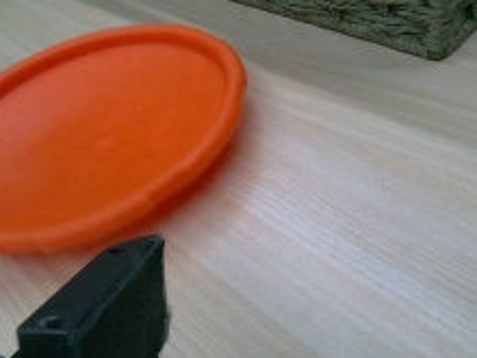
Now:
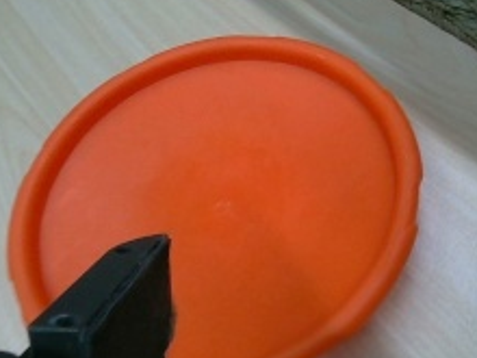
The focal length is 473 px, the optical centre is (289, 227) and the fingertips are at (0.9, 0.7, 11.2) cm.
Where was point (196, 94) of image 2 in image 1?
[77, 75]
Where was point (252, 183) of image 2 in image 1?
[128, 123]
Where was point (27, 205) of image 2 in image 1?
out of view
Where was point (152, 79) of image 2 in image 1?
[39, 69]
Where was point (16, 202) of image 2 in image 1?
out of view
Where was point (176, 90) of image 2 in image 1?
[60, 74]
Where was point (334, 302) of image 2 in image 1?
[182, 153]
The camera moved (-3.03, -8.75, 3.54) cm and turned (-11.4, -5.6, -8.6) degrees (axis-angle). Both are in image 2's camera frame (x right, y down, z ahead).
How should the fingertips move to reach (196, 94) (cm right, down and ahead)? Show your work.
In image 1: (77, 75)
Lens distortion: small
Without the rotation = (77, 75) rotated by (11.4, 5.6, 8.6) degrees = (147, -59)
Disparity in y = -59 - 94 = -153 px
Pixels from centre = -59 - 227 = -286 px
Depth = (focal length * move down - pixels from centre * move ahead) / disparity = (473 * (-8.75) - (-286) * 3.54) / (-153) = (-4138.75 - (-1012.44)) / (-153) = -3126.31 / (-153) = 20.4 cm
Right of the camera = (x - centre x) * depth / focal length = (196 - 289) * 20.4 / 473 = -4.0 cm
Down from the camera = (y - centre y) * depth / focal length = (94 - 227) * 20.4 / 473 = -5.7 cm
From the fingertips = (right, down, depth) - fingertips = (-4.0, -5.7, 20.4) - (0.9, 0.7, 11.2) = (-4.9, -6.4, 9.2) cm
Would the fingertips close on that exact spot? no
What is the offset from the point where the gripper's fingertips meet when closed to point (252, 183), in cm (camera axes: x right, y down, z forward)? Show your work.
In image 1: (128, 123)
Lens distortion: small
Without the rotation = (128, 123) rotated by (11.4, 5.6, 8.6) degrees = (194, 2)
Disparity in y = 2 - 183 = -181 px
Pixels from centre = 2 - 227 = -225 px
Depth = (focal length * move down - pixels from centre * move ahead) / disparity = (473 * (-8.75) - (-225) * 3.54) / (-181) = (-4138.75 - (-796.5)) / (-181) = -3342.25 / (-181) = 18.5 cm
Right of the camera = (x - centre x) * depth / focal length = (252 - 289) * 18.5 / 473 = -1.4 cm
Down from the camera = (y - centre y) * depth / focal length = (183 - 227) * 18.5 / 473 = -1.7 cm
From the fingertips = (right, down, depth) - fingertips = (-1.4, -1.7, 18.5) - (0.9, 0.7, 11.2) = (-2.3, -2.4, 7.3) cm
Would the fingertips close on that exact spot? no
